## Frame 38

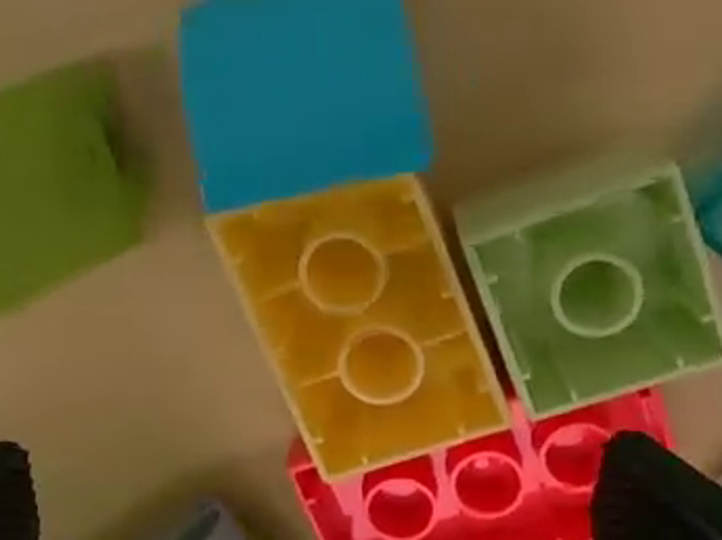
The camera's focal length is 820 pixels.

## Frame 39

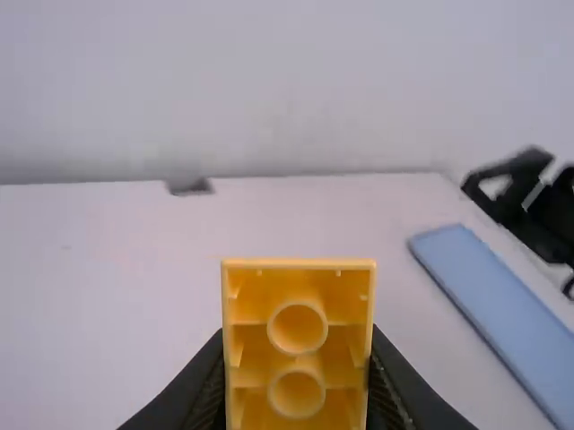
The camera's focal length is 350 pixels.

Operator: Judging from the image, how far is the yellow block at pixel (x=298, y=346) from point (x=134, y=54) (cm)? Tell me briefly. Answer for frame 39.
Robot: It comes to 37.3 cm.
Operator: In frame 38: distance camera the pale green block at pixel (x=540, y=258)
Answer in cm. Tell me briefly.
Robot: Roughly 13.2 cm from the viewpoint.
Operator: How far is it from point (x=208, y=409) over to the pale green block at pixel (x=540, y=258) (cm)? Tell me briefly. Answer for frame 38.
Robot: Around 7.4 cm, point to point.
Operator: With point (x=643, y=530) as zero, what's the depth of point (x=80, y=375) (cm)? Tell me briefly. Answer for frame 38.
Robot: It's 7.8 cm deeper.
